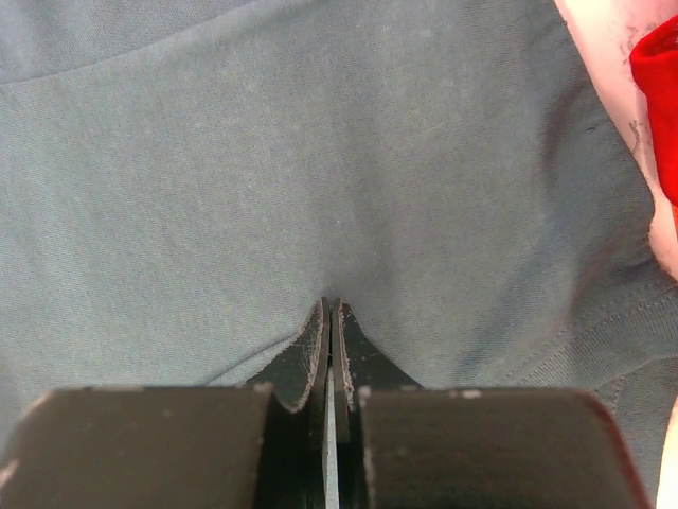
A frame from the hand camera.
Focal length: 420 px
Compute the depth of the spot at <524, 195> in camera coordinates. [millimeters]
145 mm from the camera.
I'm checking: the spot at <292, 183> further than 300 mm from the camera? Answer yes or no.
No
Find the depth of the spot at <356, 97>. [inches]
Approximately 5.6 in.
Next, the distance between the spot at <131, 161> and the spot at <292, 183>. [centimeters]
My estimate is 5.9 cm.
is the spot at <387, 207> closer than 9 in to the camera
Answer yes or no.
Yes
